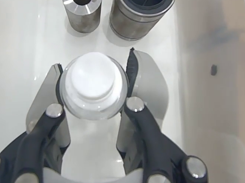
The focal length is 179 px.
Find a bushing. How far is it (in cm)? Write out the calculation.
Position in the image: (82, 4)
Endpoints: (64, 6), (101, 6)
Size in pixels = 101 − 64 = 37 px
Actual size ≈ 3.4 cm
Distance from the camera = focal length × actual size / size in pixels = 179 × 3.4 / 37 = 16.4 cm
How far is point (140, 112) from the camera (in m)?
0.09
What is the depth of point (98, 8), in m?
0.17
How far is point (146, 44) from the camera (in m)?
0.22
